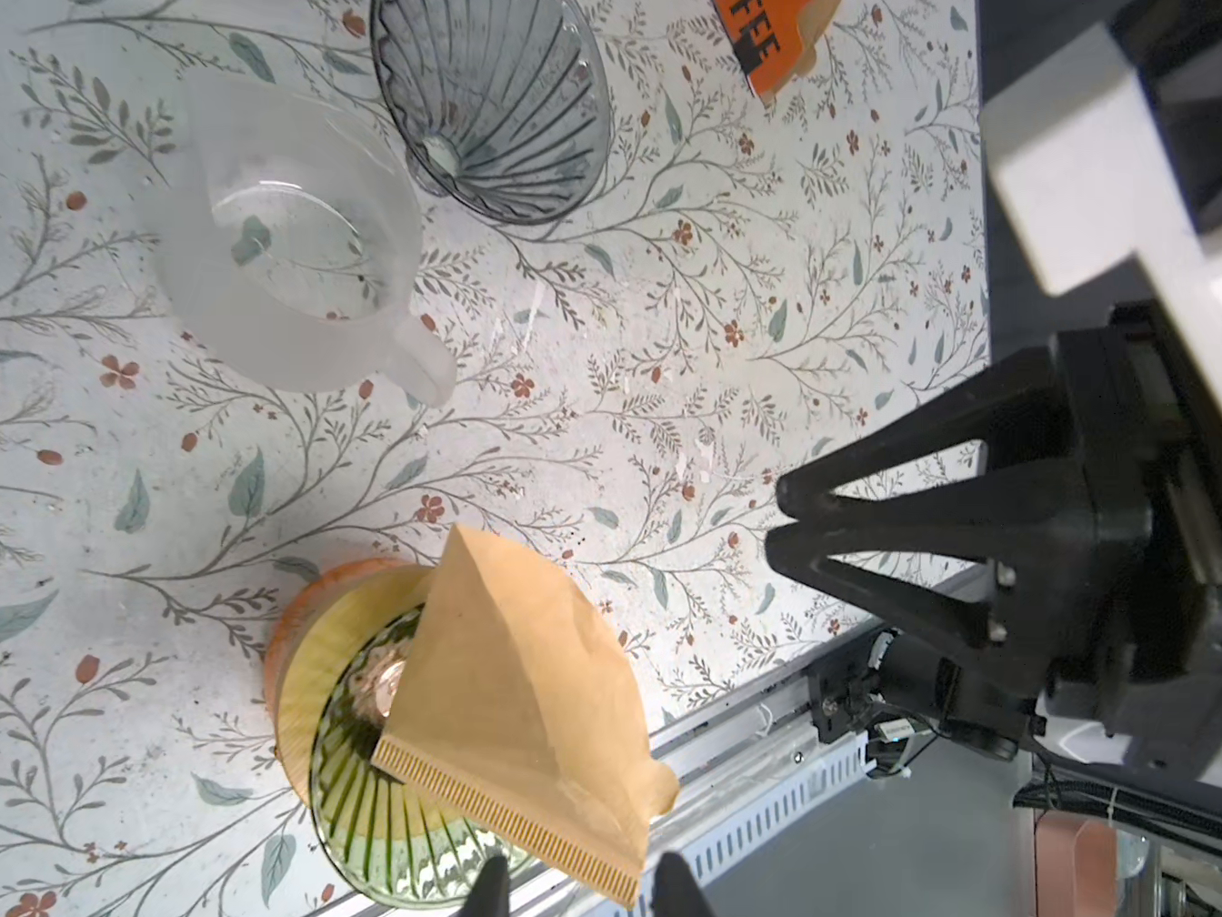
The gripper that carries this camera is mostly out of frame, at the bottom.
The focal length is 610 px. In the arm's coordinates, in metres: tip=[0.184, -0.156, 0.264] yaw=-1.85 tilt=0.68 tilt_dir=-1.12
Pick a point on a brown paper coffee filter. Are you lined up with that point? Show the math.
Brown paper coffee filter: at (510, 651)
Going straight down, the gripper lands at: (368, 688)
Gap right in the picture ≈ 0.022 m
Gap up in the picture ≈ 0.020 m
Picture right, in the arm's axes = (cos(yaw), sin(yaw)) = (cos(-1.85), sin(-1.85)) = (-0.276, -0.961)
Picture up, in the arm's axes = (-sin(yaw), cos(yaw)) = (0.961, -0.276)
Move = gap right × picture right + gap up × picture up = 0.022 × (-0.276, -0.961) + 0.020 × (0.961, -0.276) = (0.013, -0.027) m
Target = tip + move = (0.184, -0.156) + (0.013, -0.027) = (0.197, -0.183) m
Distance to move = √(0.013² + (-0.027)²) = 0.030 m
Lined up (within 0.02 m)? 0.030 ≥ 0.02, so no
